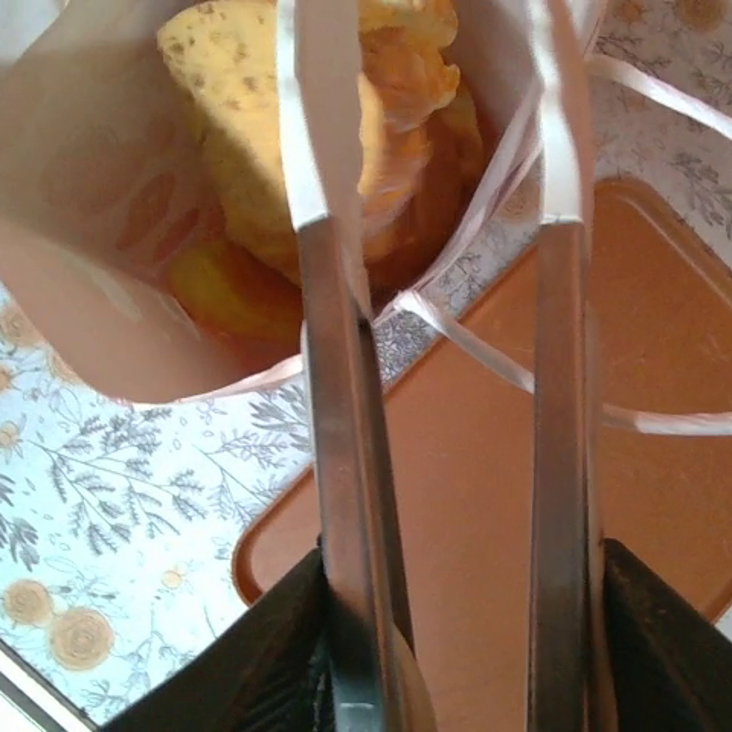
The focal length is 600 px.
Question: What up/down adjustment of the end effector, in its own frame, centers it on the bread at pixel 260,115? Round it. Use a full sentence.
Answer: Aligning the fingers with the bread at pixel 260,115, as seen in the wrist camera, takes a vertical move of 2 inches up.

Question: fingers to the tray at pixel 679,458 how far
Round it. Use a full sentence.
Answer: The separation between the fingertips and the tray at pixel 679,458 measures 14 inches.

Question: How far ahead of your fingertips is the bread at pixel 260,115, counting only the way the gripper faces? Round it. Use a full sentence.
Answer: Only counting the approach direction, the bread at pixel 260,115 is forward of the fingertip plane by 6 inches.

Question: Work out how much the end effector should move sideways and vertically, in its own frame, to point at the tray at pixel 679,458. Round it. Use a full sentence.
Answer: Aligning the claw with the tray at pixel 679,458 in the gripper frame takes 6 inches to the right and 7 inches down.

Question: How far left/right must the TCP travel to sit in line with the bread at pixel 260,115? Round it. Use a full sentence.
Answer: Taken left-right from the claw, the bread at pixel 260,115 is located 3 inches to the left.

